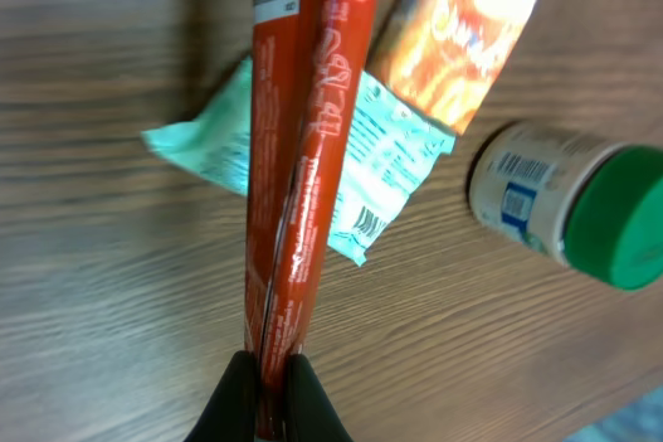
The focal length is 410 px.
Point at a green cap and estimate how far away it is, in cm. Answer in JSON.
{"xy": [627, 221], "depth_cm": 17.2}
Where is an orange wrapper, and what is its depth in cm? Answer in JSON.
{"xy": [457, 51], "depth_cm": 17.0}
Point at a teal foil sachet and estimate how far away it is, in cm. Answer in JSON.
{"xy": [381, 150], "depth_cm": 17.6}
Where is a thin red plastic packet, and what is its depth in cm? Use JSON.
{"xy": [293, 189], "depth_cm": 8.3}
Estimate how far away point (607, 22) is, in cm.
24.0
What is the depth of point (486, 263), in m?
0.283
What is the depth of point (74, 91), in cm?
14.6
